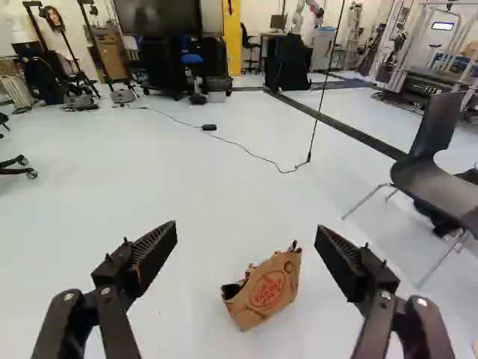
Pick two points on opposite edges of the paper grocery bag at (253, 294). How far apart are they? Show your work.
Actual span ≈ 34.6 cm
Edge pixels: (228, 311), (299, 265)
Apparent span = sqrt((299 - 228)^2 + (311 - 265)^2) = 85 px
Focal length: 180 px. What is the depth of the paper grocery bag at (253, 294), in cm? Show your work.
Depth = focal length * actual span / apparent span = 180 * 34.6 / 85 = 73.3 cm
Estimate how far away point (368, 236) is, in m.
1.184
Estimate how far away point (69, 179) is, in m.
1.564
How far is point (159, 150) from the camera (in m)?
2.002
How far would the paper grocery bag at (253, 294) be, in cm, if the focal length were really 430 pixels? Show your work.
Depth = focal length * actual span / apparent span = 430 * 34.6 / 85 = 175.0 cm
